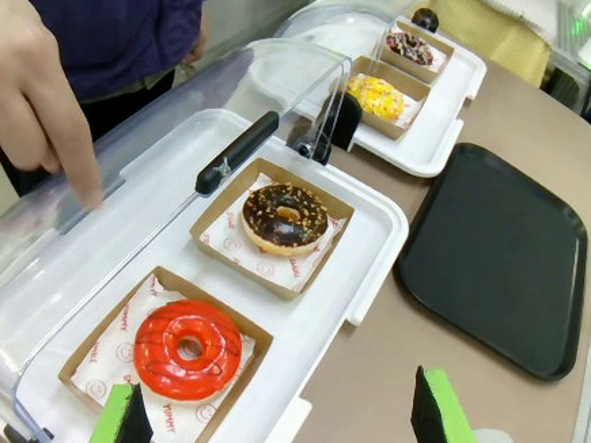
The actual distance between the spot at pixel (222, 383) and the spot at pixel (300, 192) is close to 248 mm.
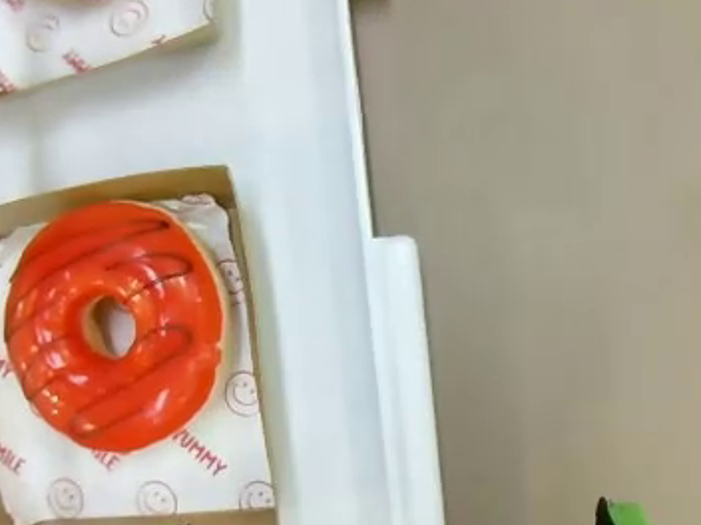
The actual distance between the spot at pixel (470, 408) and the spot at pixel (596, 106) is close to 128 mm.
